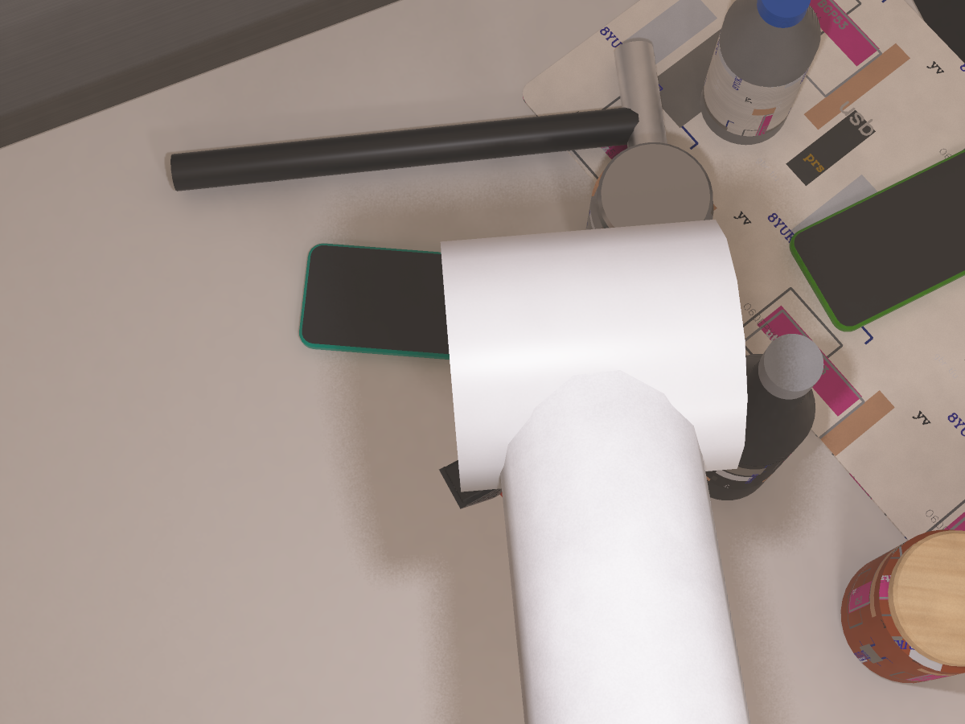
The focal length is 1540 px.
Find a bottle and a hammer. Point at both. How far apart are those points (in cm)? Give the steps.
Bottle: at (758, 67), depth ≈ 94.2 cm
Hammer: at (444, 140), depth ≈ 102.2 cm
Gap in the image plane ≈ 19.7 cm
Depth gap = 102.2 - 94.2 = 8.0 cm
Total distance = √(gap in the image plane² + depth gap²) = √(19.7² + 8.0²) = 21.3 cm
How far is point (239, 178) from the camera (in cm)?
102.3
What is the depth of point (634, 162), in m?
0.906
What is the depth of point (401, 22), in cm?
107.5
